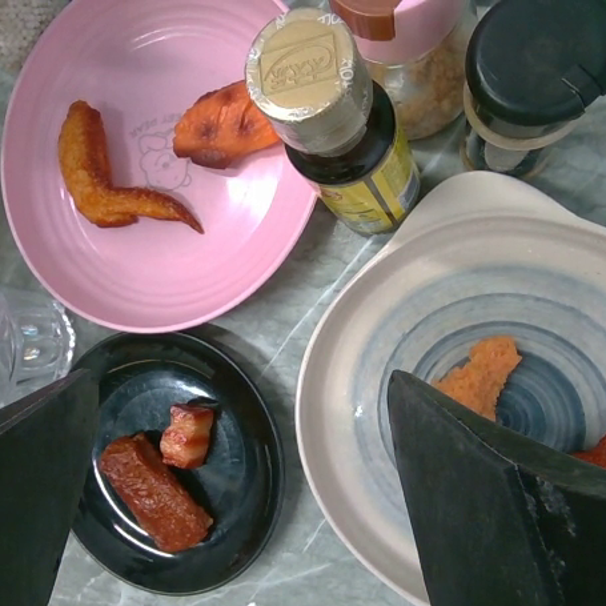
[request] which way do i move the gripper sideways to line up with the gold-capped sauce bottle?
[reply] right
[request] Identify which of the black-lidded jar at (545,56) and the pink plate at (141,59) is farther from the gripper's fingertips.
[reply] the pink plate
[request] right or left: where does the black plate at (148,373) have to go to get to the gold-capped sauce bottle?
[reply] right
[request] If the black plate at (148,373) is your reference, is the black-lidded jar up or down in this image?
[reply] up
[request] Which way, closer to the camera or farther from it, must the gold-capped sauce bottle be carried to arrive at the black plate at (148,373)?
[reply] farther
[request] Starting from the black plate at (148,373), which way in the image do you go to reach the gold-capped sauce bottle: up or down?
[reply] up
